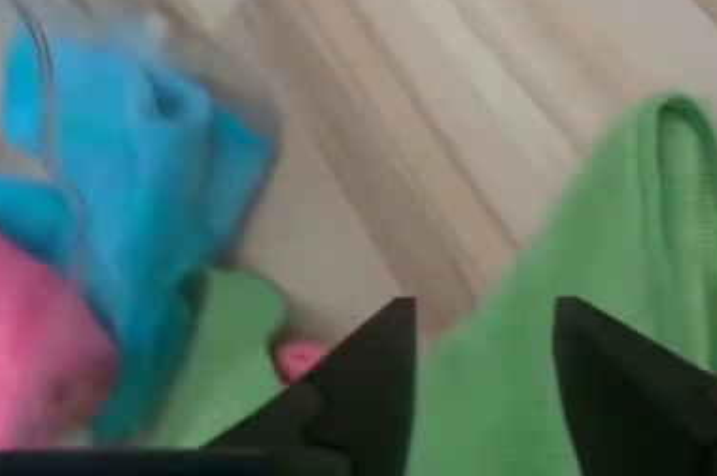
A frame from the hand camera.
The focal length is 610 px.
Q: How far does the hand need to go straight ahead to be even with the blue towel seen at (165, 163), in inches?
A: 5.4 inches
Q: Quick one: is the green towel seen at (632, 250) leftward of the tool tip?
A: no
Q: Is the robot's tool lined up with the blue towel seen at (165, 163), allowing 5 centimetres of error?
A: no
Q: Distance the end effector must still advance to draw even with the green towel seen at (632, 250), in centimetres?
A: 6.8 centimetres
